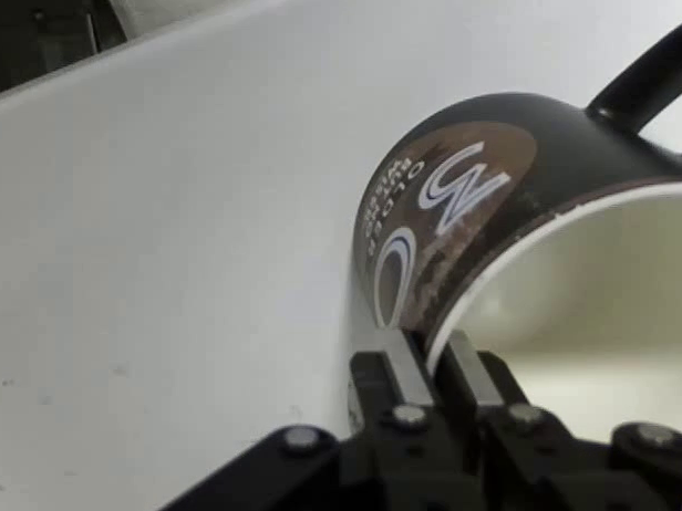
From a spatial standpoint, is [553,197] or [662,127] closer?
[553,197]

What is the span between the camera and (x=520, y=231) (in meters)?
0.15

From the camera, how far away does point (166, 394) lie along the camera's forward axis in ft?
0.81

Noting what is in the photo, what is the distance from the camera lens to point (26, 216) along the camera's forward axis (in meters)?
0.22

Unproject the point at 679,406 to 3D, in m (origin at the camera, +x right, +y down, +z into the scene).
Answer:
(0.088, 0.040, 0.205)

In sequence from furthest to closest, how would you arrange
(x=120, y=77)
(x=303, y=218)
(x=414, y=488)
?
1. (x=303, y=218)
2. (x=120, y=77)
3. (x=414, y=488)

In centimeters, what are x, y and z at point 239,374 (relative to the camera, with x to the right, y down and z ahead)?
(-3.4, 4.0, 24.9)

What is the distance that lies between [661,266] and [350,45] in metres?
0.10

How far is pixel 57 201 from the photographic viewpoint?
21.8 centimetres

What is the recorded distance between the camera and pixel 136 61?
20.8 cm

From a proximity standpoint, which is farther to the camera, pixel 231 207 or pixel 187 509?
pixel 231 207

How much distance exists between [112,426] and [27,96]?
111 millimetres

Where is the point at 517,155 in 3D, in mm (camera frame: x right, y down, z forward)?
(38, -22, 172)

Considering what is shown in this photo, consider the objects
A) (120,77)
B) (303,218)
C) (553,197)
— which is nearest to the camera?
(553,197)

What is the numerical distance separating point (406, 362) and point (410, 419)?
1.26 inches

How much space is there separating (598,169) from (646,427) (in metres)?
0.06

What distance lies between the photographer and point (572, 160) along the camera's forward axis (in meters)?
0.16

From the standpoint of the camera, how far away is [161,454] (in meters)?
0.26

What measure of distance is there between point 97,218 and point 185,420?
7.7cm

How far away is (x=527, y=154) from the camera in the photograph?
0.561 feet

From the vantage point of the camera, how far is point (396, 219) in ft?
0.63

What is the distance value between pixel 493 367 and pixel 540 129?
5.9cm

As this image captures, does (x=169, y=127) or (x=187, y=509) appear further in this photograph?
(x=169, y=127)
